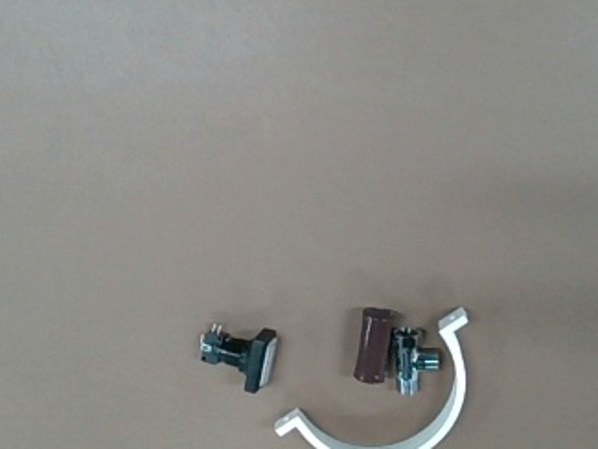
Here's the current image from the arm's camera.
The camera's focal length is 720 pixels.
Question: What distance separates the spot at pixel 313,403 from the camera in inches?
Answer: 25.5 in.

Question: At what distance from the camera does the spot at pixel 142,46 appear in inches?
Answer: 23.6 in.

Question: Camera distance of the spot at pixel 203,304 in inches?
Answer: 25.1 in.

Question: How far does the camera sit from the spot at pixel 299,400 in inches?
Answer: 25.5 in.

